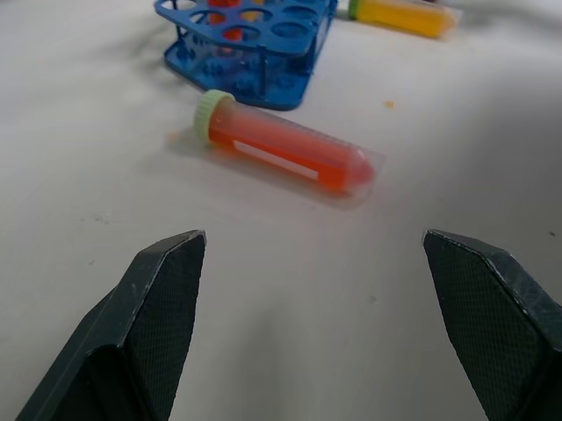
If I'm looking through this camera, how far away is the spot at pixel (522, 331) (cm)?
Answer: 6.1 centimetres
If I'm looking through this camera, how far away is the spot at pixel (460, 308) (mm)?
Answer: 81 millimetres
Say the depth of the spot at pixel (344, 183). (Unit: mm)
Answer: 195 millimetres
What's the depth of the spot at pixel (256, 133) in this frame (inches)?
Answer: 8.2 inches
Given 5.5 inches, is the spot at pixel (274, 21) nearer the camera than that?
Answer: no
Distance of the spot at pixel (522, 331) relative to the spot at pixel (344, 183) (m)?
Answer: 0.140 metres
